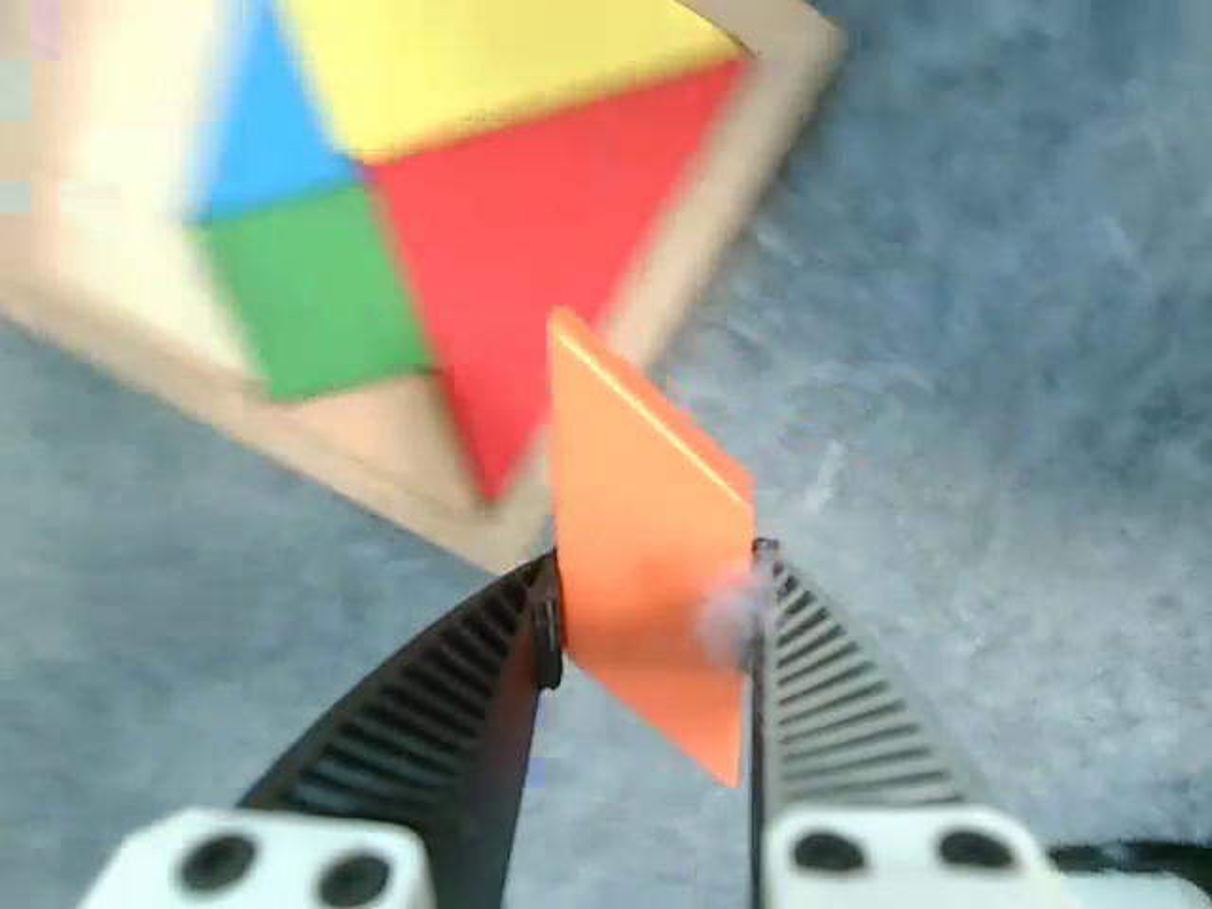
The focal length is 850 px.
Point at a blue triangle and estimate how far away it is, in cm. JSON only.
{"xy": [275, 156], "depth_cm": 14.8}
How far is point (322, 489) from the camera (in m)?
0.187
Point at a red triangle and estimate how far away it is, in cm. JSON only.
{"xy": [519, 222], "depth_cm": 15.0}
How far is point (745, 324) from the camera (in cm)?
16.5
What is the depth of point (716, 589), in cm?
11.4
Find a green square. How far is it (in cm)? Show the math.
Pixel: (305, 269)
Edge pixels: (283, 204), (347, 386)
Size in the image = √((347 − 283)² + (386 − 204)²) = 193 px
Actual size ≈ 3.4 cm
Distance from the camera = focal length × actual size ÷ size in the image = 850 × 3.4 ÷ 193 = 15.0 cm
